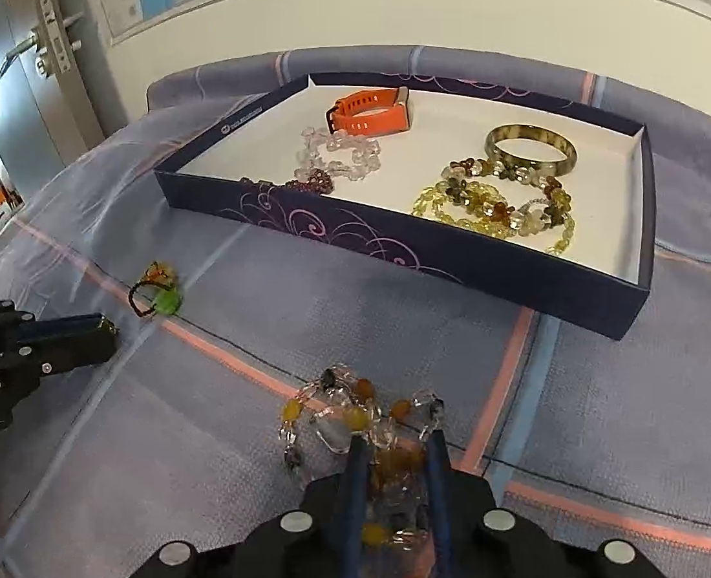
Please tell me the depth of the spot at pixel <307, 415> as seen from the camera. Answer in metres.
0.137m
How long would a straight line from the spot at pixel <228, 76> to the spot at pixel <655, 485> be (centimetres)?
58.3cm
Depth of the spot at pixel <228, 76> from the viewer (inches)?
18.3in
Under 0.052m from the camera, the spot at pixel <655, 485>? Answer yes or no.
no
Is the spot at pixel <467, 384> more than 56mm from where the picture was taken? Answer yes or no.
yes
